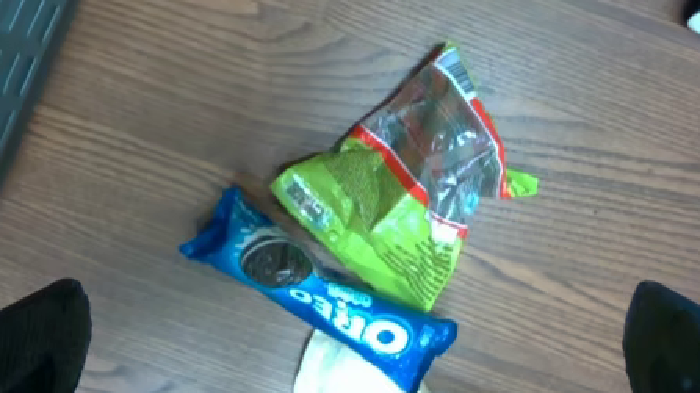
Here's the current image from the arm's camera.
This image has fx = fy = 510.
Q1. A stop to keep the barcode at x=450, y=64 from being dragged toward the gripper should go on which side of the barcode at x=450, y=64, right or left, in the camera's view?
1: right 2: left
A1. 2

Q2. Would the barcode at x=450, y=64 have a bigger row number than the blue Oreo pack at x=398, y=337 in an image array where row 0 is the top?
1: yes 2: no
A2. 2

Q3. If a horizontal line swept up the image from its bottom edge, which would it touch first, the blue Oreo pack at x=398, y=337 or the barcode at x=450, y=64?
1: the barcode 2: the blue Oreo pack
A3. 2

